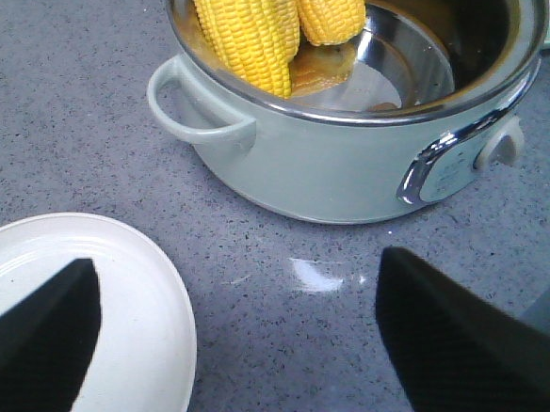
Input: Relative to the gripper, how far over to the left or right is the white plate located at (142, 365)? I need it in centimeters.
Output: 5.9 cm to the left.
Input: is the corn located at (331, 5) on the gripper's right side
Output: yes
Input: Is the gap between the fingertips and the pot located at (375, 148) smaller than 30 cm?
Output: yes
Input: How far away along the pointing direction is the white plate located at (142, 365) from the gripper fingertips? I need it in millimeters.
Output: About 129 mm.
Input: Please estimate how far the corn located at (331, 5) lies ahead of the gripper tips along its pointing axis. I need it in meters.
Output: Around 0.264 m to go.
